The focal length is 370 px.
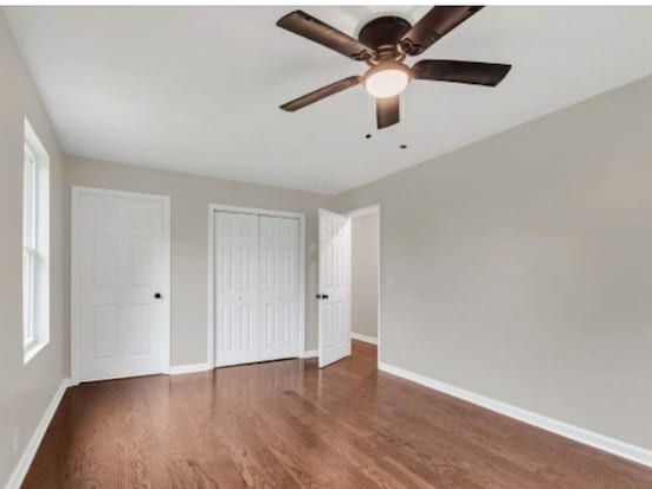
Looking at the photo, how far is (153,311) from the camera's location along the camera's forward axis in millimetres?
4609

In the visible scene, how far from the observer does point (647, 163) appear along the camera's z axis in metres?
2.49

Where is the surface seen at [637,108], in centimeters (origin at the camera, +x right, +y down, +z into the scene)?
(218, -95, 254)

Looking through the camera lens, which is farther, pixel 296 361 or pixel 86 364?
pixel 296 361

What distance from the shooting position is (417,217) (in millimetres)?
4369

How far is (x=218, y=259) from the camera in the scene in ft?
16.4

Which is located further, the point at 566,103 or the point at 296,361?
the point at 296,361

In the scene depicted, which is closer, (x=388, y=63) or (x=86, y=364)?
(x=388, y=63)

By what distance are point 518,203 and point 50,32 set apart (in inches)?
138

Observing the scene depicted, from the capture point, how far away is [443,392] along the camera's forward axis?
3.87 m

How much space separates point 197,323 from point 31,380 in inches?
87.9

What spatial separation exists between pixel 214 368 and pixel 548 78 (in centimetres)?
464

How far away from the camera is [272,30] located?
6.65ft

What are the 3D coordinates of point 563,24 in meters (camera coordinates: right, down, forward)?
(1.26, -1.17, 1.94)

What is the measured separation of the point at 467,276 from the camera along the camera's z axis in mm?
3708

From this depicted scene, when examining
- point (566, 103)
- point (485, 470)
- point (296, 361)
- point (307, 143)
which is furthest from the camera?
point (296, 361)

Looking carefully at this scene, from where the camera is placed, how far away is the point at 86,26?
2.01 metres

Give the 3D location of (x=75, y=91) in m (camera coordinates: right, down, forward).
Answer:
(-1.78, -1.09, 2.74)

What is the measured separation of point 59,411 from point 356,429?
2.64 meters

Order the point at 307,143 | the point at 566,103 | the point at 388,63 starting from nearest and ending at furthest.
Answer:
1. the point at 388,63
2. the point at 566,103
3. the point at 307,143

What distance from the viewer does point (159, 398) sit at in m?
3.75

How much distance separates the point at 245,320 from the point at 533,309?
3535 millimetres

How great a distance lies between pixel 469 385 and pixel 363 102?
9.25ft
